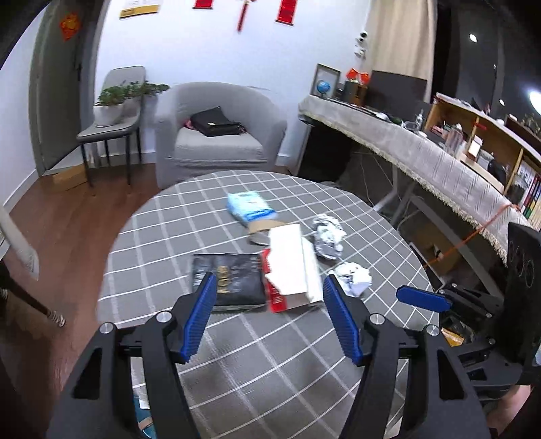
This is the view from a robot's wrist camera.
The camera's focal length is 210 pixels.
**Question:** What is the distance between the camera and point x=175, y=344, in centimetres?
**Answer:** Looks like 6.3 centimetres.

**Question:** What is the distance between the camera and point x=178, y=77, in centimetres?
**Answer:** Looks like 112.9 centimetres.

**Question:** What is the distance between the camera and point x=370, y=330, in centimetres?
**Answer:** Looks like 7.0 centimetres.

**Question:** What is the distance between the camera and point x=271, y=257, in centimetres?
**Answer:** Looks like 19.7 centimetres.

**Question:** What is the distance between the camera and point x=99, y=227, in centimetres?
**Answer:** Looks like 84.6 centimetres.

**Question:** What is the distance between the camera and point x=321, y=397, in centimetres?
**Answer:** Looks like 13.2 centimetres.

